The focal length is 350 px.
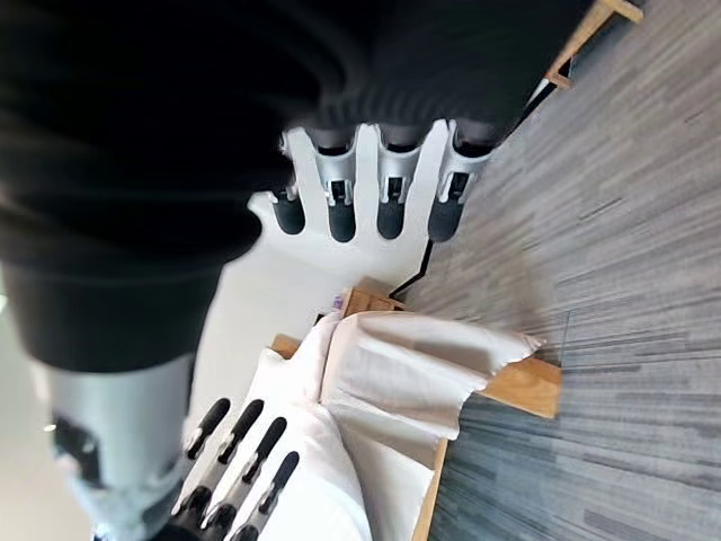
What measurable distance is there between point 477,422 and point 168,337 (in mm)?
1233

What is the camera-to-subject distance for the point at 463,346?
843 millimetres

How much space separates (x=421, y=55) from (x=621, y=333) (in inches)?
37.12

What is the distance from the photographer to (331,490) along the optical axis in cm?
65.1

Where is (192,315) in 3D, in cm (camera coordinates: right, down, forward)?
(-3.1, 0.5, 7.3)

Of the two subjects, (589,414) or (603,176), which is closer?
(589,414)

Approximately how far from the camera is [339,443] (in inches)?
28.79

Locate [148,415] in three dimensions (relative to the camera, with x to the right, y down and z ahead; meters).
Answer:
(-0.043, 0.028, 0.078)

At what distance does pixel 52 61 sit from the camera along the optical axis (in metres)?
0.046

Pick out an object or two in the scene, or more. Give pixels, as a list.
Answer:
- hanging sheet (395, 377)

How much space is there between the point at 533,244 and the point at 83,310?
1.362 m

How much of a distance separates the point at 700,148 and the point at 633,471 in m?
0.697

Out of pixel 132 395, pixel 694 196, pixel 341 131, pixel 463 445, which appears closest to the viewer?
pixel 132 395

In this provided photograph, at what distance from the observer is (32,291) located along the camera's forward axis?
0.198 feet

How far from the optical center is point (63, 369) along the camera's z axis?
6.8cm

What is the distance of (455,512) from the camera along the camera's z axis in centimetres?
107.2

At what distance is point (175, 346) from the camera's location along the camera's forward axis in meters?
0.074

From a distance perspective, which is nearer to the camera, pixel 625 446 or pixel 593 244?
pixel 625 446
